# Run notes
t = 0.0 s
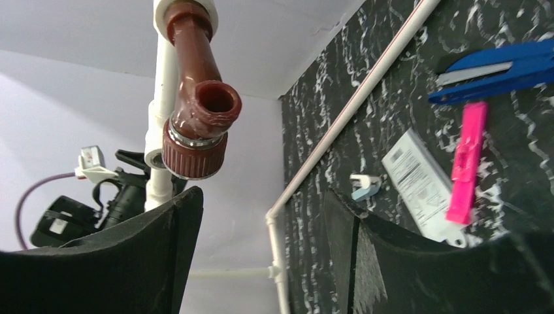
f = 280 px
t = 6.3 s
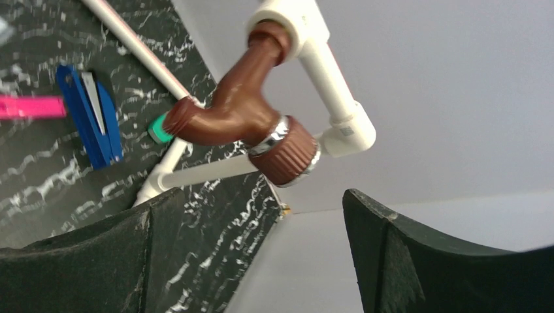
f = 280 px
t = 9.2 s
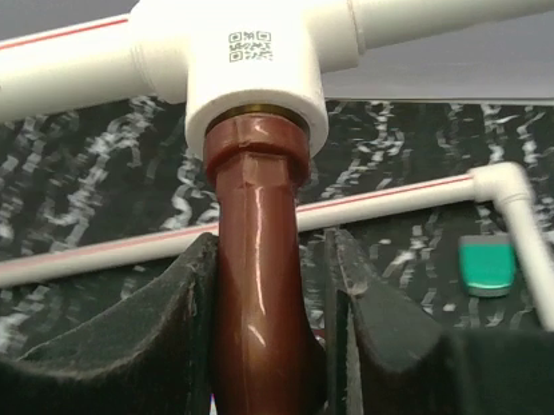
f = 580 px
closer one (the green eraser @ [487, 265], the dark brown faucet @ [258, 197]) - The dark brown faucet.
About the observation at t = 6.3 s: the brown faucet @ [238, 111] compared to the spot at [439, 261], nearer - The spot at [439, 261].
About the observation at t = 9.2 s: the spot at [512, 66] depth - 0.614 meters.
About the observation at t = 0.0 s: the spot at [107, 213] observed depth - 0.422 meters.
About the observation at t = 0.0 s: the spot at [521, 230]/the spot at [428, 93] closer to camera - The spot at [521, 230].
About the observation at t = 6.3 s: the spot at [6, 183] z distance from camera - 0.338 meters.
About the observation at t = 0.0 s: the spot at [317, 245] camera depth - 0.697 meters.
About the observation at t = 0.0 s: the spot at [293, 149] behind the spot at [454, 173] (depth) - 0.499 meters.
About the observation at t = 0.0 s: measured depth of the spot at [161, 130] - 0.279 meters.
